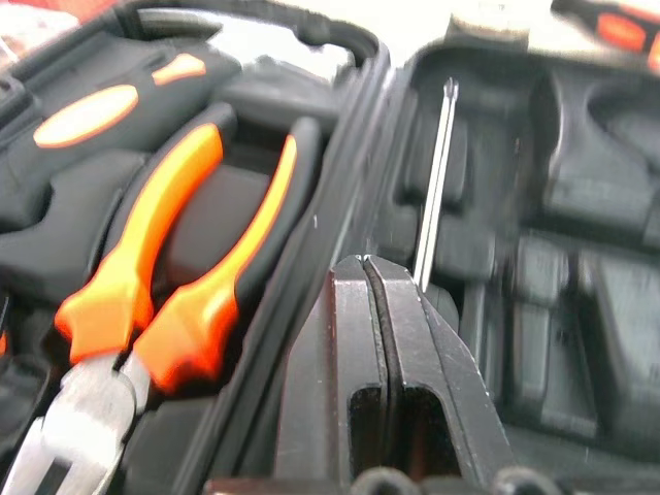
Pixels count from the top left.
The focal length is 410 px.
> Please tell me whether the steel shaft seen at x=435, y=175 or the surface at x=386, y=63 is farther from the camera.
The surface at x=386, y=63
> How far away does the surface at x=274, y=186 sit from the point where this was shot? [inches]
5 in
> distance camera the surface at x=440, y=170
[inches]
6 in
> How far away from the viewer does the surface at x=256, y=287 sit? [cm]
11 cm
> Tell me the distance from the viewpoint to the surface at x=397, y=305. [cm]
7 cm
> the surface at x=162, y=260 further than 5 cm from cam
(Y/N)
Y
